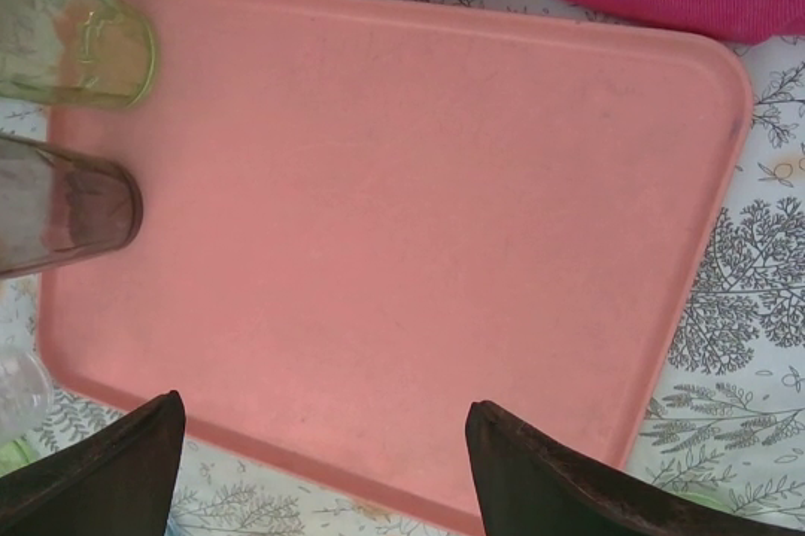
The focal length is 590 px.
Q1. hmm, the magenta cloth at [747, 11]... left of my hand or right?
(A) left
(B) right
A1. (B)

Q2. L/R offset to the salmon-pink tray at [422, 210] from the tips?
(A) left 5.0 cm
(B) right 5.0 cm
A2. (B)

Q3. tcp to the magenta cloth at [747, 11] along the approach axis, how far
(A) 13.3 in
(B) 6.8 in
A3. (B)

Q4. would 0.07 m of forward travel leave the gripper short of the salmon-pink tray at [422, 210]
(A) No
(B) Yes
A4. (B)

